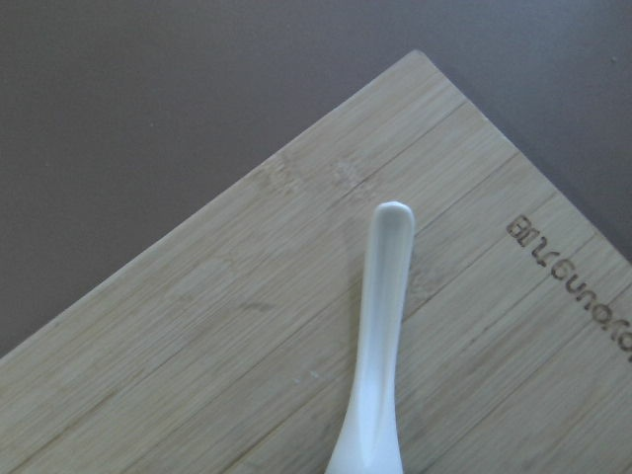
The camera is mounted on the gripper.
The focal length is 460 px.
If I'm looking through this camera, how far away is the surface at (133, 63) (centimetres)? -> 21.7 centimetres
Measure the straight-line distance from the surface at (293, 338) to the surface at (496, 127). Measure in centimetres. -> 12.4 centimetres
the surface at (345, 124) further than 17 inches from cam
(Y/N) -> N
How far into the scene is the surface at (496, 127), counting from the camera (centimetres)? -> 19.8 centimetres
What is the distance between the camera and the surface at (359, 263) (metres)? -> 0.185 metres
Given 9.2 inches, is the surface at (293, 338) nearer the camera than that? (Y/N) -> Y
